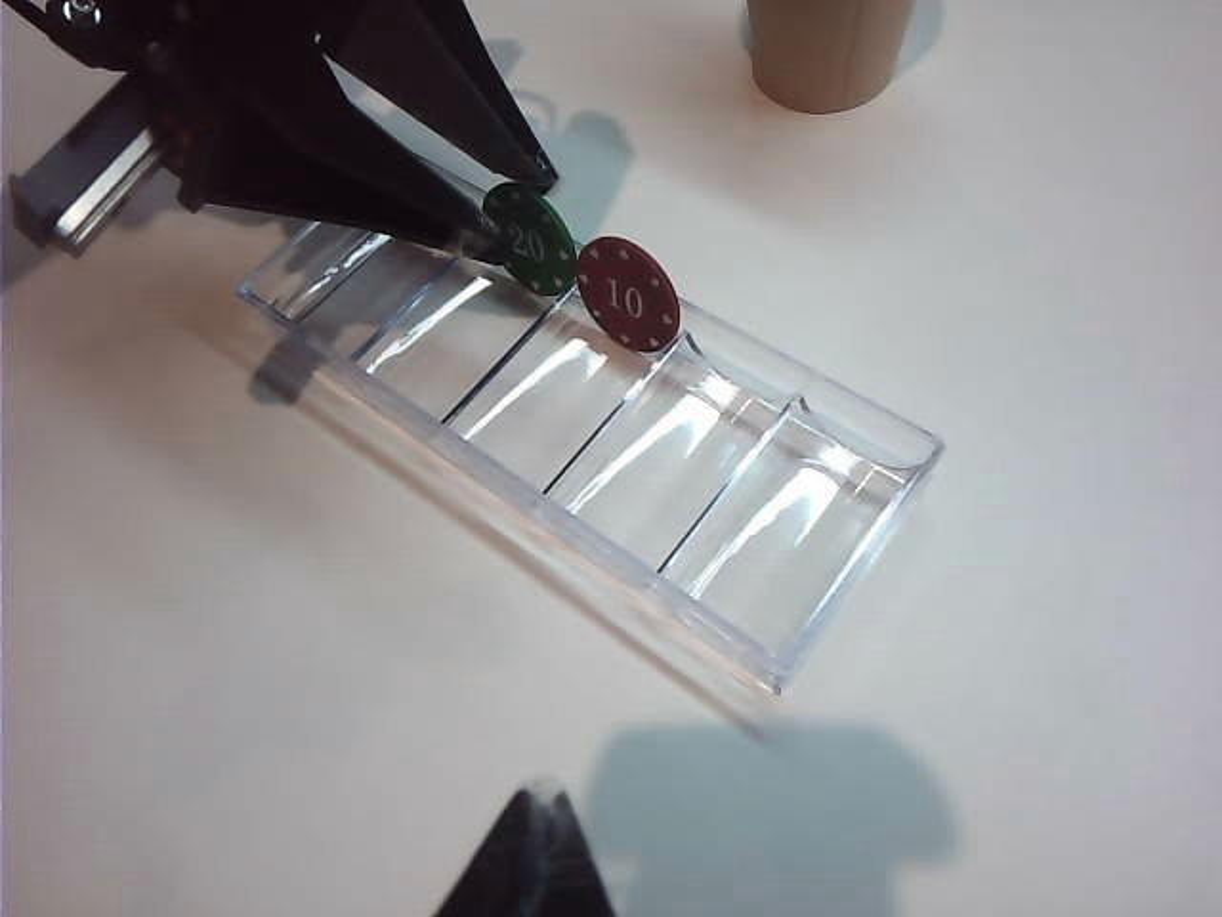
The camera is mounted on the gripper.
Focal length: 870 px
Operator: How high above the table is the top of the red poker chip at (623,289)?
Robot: around 0.037 meters
